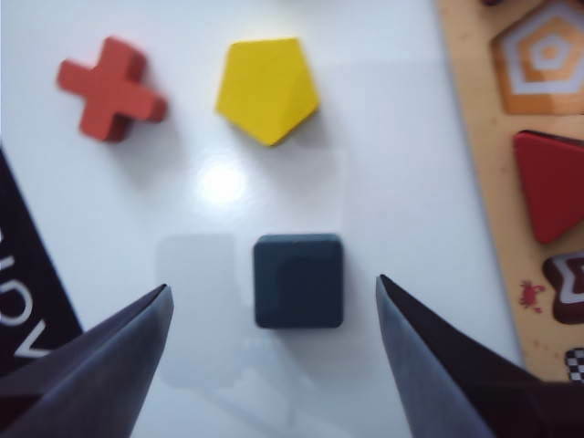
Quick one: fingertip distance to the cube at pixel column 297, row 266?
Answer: 15 millimetres
